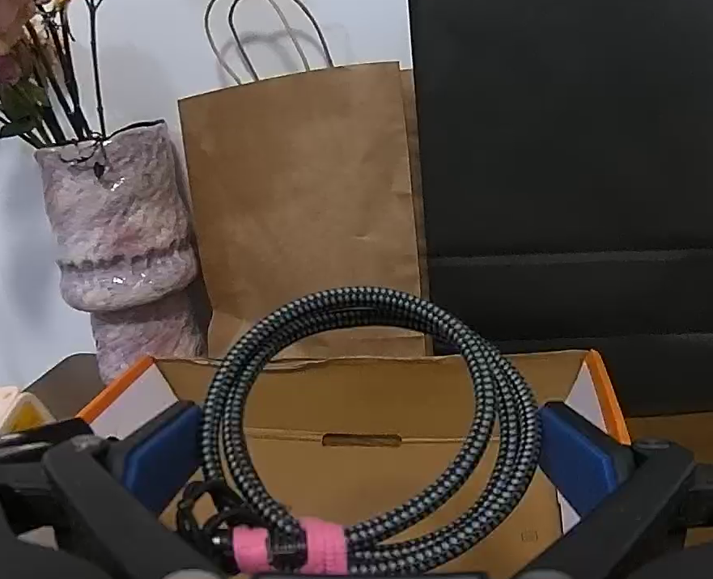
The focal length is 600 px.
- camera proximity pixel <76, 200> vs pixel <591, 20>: pixel <591, 20>
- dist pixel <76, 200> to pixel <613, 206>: 0.409 m
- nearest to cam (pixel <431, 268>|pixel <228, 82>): pixel <431, 268>
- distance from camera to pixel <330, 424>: 0.433 m
